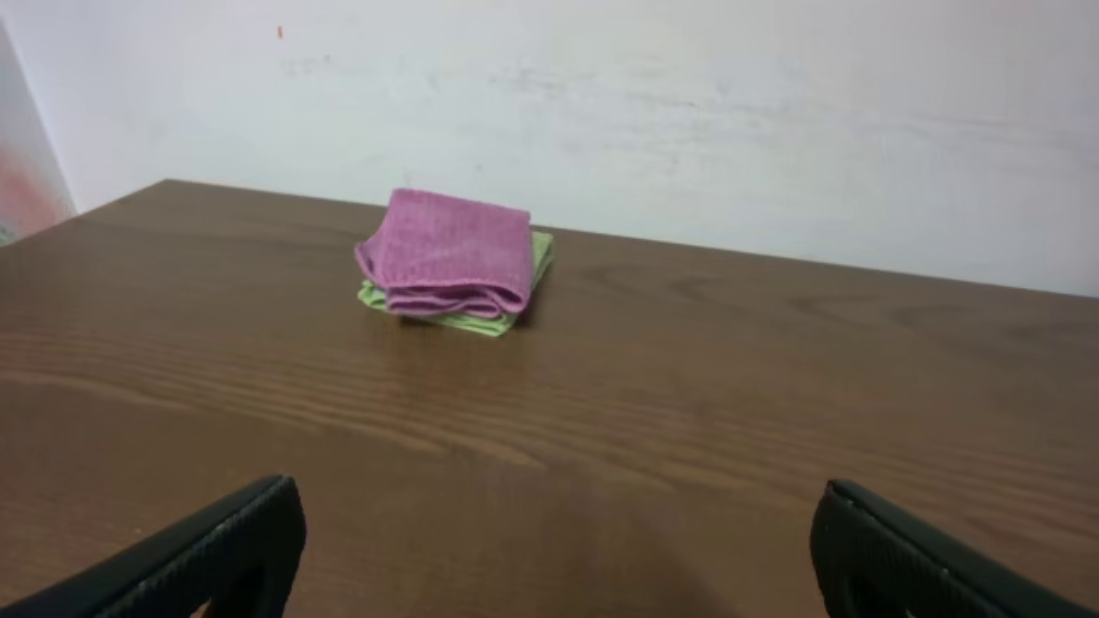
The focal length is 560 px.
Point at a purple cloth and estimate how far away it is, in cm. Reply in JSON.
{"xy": [449, 256], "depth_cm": 42.3}
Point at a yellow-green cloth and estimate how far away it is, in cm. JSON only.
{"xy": [490, 327], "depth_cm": 43.8}
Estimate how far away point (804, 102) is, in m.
0.556
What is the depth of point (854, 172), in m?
0.579
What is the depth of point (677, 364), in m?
0.422
